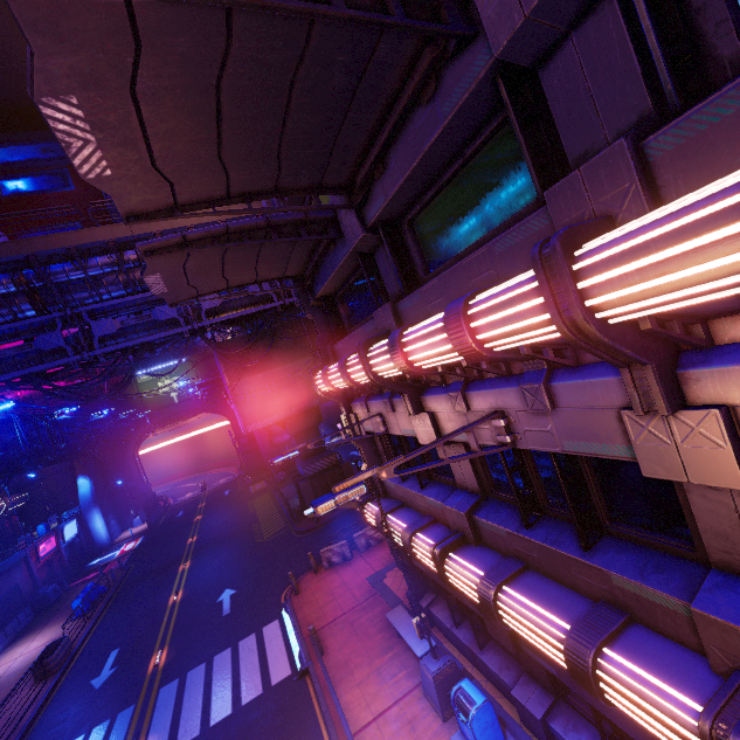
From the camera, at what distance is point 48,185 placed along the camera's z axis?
5619 centimetres

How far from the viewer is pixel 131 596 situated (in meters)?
25.3

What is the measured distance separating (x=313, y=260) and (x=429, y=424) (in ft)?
18.6

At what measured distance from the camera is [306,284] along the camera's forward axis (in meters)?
12.0

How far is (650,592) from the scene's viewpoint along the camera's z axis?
4.56m

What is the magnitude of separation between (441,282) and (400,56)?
118 inches

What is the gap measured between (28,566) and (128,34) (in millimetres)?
40833

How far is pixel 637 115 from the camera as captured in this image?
3456 millimetres

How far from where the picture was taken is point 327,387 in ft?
36.7

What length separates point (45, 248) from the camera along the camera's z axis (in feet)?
53.0

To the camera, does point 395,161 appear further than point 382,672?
No

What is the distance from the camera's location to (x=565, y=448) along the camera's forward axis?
5.00 meters

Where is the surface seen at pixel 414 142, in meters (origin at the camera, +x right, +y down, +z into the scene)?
(0.67, -3.44, 5.63)

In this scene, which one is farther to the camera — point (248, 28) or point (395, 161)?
point (395, 161)

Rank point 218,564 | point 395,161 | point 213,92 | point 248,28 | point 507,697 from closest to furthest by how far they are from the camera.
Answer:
1. point 248,28
2. point 213,92
3. point 395,161
4. point 507,697
5. point 218,564

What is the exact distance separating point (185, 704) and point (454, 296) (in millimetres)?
17248

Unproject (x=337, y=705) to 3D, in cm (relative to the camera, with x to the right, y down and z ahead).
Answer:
(-82, 845, 945)

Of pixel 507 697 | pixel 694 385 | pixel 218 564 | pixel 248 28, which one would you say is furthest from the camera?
pixel 218 564

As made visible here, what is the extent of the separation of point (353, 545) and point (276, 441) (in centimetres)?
3388

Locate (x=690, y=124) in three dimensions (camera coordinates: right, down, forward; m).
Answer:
(2.44, -1.87, 2.85)

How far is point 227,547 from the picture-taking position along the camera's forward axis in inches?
1103

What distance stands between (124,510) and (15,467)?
26.9 m

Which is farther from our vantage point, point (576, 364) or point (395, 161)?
point (395, 161)
